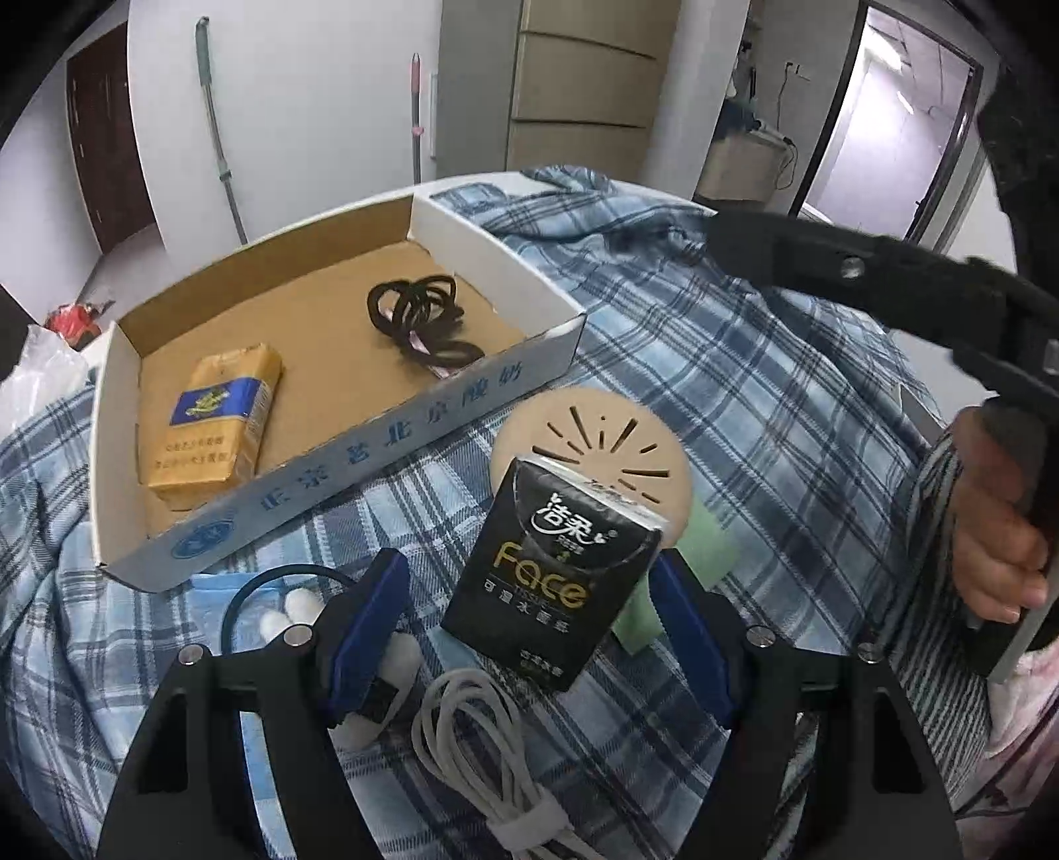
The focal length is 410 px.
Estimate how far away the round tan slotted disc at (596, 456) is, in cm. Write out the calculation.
Real size ≈ 7.7 cm
Edge pixels: (502, 426), (690, 486)
Apparent size = sqrt((690 - 502)^2 + (486 - 426)^2) = 197 px
Depth = focal length * real size / apparent size = 410 * 7.7 / 197 = 16.0 cm
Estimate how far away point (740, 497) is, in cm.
18.0
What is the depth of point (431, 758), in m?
0.102
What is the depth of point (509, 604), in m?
0.115
